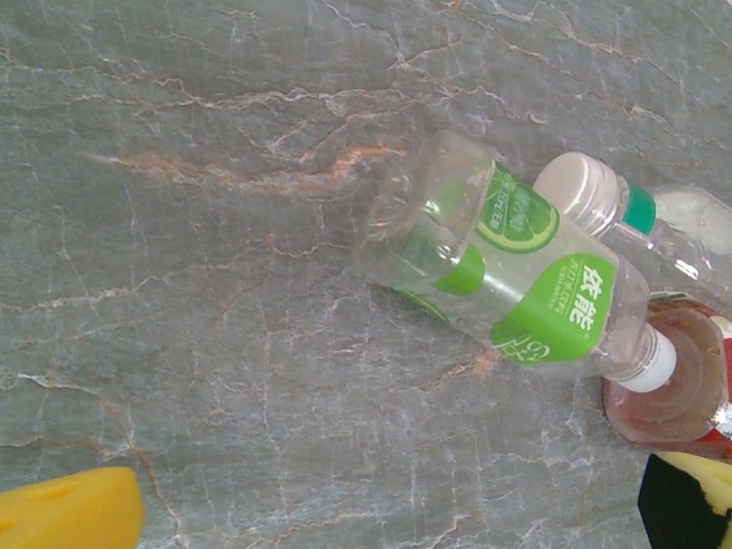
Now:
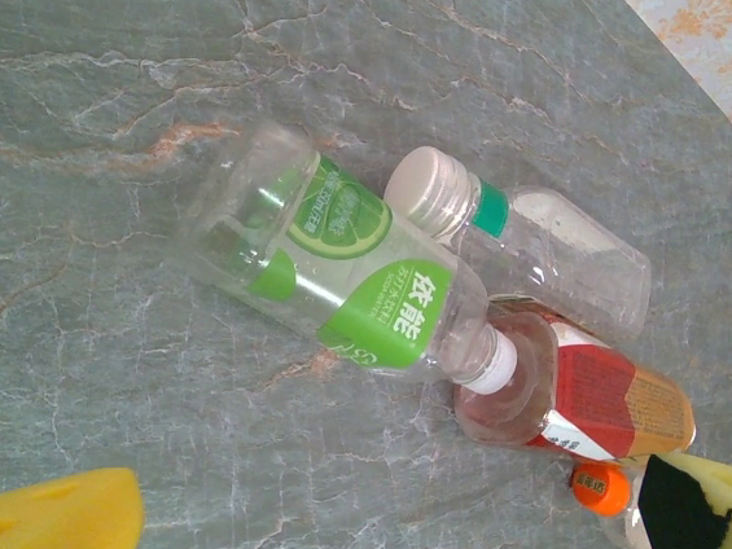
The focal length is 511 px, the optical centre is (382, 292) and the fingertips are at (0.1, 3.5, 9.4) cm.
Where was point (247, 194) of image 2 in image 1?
[440, 195]
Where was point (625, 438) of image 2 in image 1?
out of view
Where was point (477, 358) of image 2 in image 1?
[639, 353]
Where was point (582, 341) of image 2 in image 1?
out of view
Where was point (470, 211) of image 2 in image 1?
[620, 211]
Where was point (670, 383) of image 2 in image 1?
out of view
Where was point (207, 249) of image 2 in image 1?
[404, 248]
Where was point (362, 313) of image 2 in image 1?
[541, 305]
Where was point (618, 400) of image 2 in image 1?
out of view
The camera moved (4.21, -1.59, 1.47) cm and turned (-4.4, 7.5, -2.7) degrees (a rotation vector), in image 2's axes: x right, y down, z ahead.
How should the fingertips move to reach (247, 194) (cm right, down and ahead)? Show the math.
In image 1: (440, 195)
Lens distortion: small
With the camera's turn undone = (440, 195) rotated by (4.4, -7.5, 2.7) degrees = (379, 156)
Shift in x = 379 − 247 = 132 px
Pixels from centre = 379 − 382 = -3 px
Depth = (focal length × move right − pixels from centre × move ahead) / shift = (511 × 4.21 − (-3) × 1.47) / 132 = (2151.31 − (-4.41)) / 132 = 2155.72 / 132 = 16.3 cm
Right of the camera = (x − centre x) × depth / focal length = (247 − 382) × 16.3 / 511 = -4.3 cm
Down from the camera = (y − centre y) × depth / focal length = (194 − 292) × 16.3 / 511 = -3.1 cm
Offset = (right, down, depth) − fingertips = (-4.3, -3.1, 16.3) − (0.1, 3.5, 9.4) = (-4.4, -6.6, 6.9) cm
Would the fingertips close on that exact spot? no
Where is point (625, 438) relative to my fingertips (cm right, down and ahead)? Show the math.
In image 1: out of view, so can't triangulate
Estimated depth ≈ 26.0 cm
Right of the camera ≈ 12.5 cm
Down from the camera ≈ 7.5 cm
Offset = (right, down, depth) − fingertips = (12.5, 7.5, 26.0) − (0.1, 3.5, 9.4) = (12.4, 4.0, 16.6) cm
Would the fingertips close on that exact spot? no
